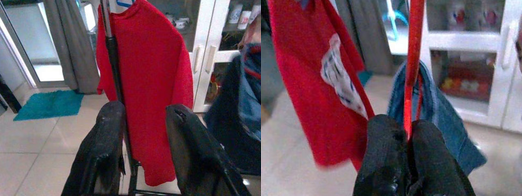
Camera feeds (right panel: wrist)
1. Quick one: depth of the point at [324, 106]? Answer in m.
0.312 m
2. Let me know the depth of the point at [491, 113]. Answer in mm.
877 mm
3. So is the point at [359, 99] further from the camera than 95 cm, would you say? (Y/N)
N
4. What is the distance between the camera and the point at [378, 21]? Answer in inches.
44.2 in
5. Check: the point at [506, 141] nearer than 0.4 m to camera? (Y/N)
N
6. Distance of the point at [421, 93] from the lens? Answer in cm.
13.5 cm
